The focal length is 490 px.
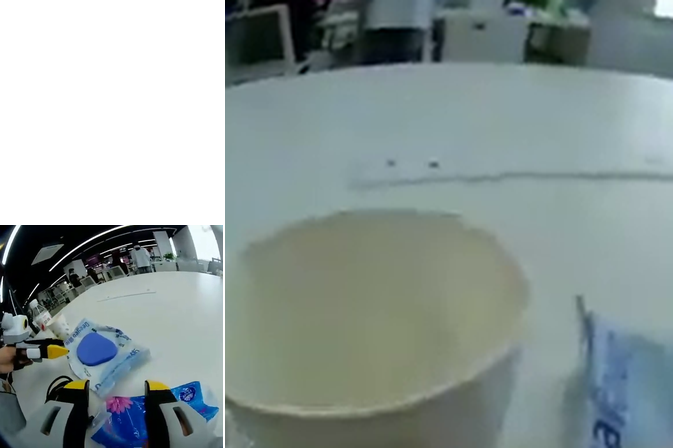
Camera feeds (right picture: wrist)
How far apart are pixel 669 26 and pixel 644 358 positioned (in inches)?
82.95

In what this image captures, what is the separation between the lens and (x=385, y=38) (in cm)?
254.8

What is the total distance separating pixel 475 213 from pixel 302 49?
7.883ft

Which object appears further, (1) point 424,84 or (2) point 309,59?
(2) point 309,59

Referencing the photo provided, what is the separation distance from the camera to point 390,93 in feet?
2.12

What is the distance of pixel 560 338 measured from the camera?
20.0 cm

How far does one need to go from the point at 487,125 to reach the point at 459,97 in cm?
13.6

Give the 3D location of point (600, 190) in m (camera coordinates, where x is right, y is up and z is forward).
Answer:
(0.109, 0.026, 0.349)

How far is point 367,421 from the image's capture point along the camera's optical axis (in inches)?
2.73

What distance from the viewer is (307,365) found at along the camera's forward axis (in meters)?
0.12

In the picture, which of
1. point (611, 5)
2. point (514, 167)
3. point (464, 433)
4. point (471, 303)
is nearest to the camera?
point (464, 433)

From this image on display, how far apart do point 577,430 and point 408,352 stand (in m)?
0.06

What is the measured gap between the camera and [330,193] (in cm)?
35.0

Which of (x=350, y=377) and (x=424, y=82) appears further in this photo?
(x=424, y=82)

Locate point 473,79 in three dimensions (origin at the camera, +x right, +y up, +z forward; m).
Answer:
(0.022, 0.219, 0.738)

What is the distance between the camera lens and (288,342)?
11.3cm

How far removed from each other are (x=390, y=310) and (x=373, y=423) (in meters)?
0.05

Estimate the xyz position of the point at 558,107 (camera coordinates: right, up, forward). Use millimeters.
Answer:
(124, 145, 588)

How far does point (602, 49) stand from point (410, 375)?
1943 mm

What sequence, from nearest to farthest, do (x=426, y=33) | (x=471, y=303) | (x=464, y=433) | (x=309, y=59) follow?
(x=464, y=433)
(x=471, y=303)
(x=309, y=59)
(x=426, y=33)

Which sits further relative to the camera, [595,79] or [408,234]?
[595,79]

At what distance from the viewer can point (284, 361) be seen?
0.367ft

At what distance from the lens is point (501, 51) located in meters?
2.92
